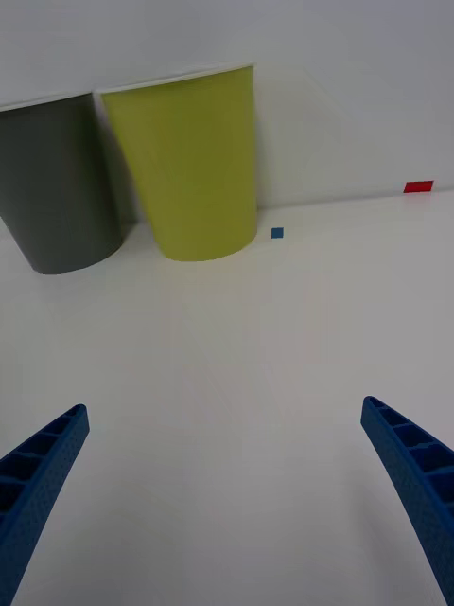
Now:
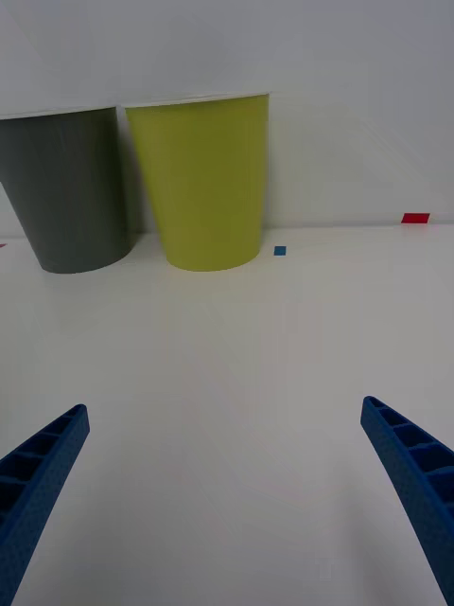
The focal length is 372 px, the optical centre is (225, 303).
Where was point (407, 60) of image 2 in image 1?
[402, 14]
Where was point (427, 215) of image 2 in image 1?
[431, 182]
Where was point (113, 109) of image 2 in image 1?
[90, 95]
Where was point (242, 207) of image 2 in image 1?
[234, 191]
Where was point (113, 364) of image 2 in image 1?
[111, 368]
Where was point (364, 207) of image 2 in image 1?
[363, 180]
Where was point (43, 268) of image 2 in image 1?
[33, 268]
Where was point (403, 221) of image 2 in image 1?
[405, 190]
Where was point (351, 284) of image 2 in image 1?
[353, 264]
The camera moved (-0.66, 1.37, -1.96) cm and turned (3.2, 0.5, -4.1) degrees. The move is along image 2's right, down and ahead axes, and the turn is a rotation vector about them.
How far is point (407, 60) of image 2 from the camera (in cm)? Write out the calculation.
Match in image 1: (402, 14)
Lens distortion: small
Without the rotation = (402, 14) rotated by (-3.2, -0.5, 4.1) degrees = (410, 60)
Parallax in x = 410 − 407 = 3 px, too small to triangulate
Estimated depth ≈ 53.1 cm
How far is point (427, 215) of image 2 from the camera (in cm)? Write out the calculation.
Match in image 1: (431, 182)
Lens distortion: small
Without the rotation = (431, 182) rotated by (-3.2, -0.5, 4.1) degrees = (431, 220)
Parallax in y = 220 − 215 = 5 px, too small to triangulate
Estimated depth ≈ 65.9 cm
